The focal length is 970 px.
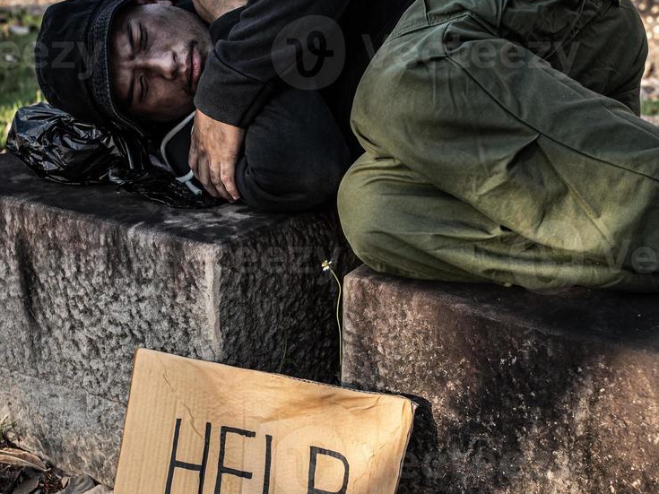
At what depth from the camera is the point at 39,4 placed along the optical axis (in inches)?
287

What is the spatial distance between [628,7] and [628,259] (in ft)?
2.26

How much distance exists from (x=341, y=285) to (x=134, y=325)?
1.45 ft

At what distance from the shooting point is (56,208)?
211 centimetres

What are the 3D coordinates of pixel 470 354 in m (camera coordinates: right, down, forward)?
(0.24, 0.19, 1.67)

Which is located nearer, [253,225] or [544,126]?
[544,126]

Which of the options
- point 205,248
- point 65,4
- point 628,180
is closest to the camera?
point 628,180

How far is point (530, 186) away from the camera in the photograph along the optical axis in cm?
166

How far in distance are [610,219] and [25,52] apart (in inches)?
188

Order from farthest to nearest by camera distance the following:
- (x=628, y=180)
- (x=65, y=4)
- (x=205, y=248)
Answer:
(x=65, y=4)
(x=205, y=248)
(x=628, y=180)

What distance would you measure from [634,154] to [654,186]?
0.21 feet

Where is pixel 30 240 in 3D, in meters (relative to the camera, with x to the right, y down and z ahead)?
(-0.65, -0.01, 2.16)

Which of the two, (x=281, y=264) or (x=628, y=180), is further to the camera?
(x=281, y=264)

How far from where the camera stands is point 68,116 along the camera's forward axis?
7.59ft

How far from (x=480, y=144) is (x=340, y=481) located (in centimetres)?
66

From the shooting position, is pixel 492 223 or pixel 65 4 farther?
pixel 65 4

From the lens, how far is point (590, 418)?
1.57m

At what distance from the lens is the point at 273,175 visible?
200 centimetres

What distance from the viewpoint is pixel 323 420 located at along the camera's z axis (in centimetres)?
179

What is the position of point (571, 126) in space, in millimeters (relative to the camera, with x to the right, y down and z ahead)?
(408, -202, 1628)

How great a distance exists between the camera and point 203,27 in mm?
2263

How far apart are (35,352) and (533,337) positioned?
47.6 inches

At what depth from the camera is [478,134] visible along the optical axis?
1.67m
